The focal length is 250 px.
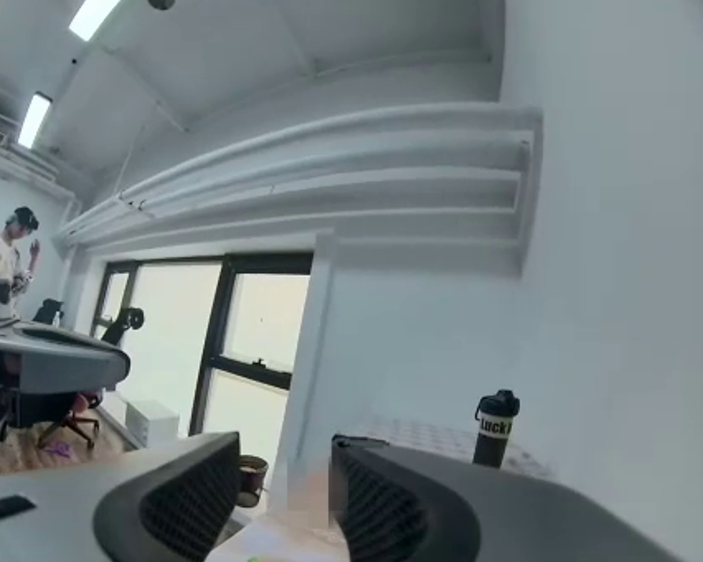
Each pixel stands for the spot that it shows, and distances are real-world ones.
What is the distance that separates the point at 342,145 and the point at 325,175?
7.75 inches

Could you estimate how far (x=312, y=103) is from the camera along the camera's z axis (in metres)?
1.654

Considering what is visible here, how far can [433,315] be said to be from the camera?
1181mm

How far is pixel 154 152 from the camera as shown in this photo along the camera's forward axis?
2.222m

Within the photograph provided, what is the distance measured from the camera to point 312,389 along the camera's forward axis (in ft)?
3.929

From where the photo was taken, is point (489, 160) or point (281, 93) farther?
point (281, 93)

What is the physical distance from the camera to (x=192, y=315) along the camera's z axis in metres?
1.896

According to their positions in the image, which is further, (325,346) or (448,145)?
(325,346)

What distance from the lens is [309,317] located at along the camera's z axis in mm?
1298

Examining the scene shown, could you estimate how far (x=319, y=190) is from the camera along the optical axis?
4.683 ft

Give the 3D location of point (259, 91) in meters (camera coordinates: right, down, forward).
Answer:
(-0.714, -1.744, 1.908)

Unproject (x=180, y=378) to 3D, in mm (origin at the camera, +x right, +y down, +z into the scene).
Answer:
(-1467, 843, 1728)

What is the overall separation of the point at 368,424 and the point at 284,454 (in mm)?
568

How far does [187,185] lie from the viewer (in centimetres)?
140.4

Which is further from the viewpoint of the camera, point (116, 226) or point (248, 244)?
point (116, 226)

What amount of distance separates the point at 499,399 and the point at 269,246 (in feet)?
5.078

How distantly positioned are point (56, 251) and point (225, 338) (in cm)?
381.4
